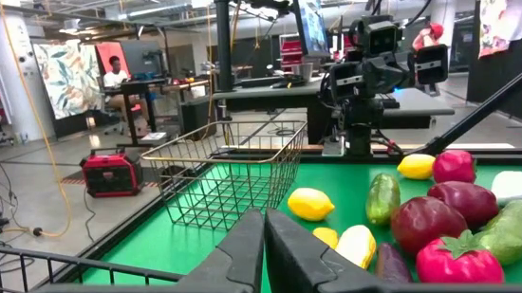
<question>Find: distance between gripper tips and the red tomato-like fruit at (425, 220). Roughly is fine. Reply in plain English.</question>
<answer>Roughly 323 mm.</answer>
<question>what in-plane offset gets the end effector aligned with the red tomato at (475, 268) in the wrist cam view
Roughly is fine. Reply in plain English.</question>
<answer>Move the gripper 201 mm to the right and 120 mm down.</answer>
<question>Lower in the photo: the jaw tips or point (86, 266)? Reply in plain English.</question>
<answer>In the photo, point (86, 266) appears lower than the jaw tips.</answer>
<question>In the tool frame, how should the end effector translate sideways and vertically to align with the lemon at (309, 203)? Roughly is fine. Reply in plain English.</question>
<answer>The alignment correction needed for the lemon at (309, 203) in the gripper frame is 102 mm to the right and 155 mm down.</answer>
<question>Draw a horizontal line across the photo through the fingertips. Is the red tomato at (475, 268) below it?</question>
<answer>Yes.</answer>
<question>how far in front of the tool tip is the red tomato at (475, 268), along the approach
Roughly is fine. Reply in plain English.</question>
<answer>About 126 mm.</answer>
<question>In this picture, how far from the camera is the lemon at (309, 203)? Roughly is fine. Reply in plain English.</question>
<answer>Close to 468 mm.</answer>
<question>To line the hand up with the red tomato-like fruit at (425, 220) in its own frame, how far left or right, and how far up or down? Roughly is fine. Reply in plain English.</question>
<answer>The in-plane displacement from the gripper axis to the red tomato-like fruit at (425, 220) amounts to 208 mm to the right and 121 mm down.</answer>
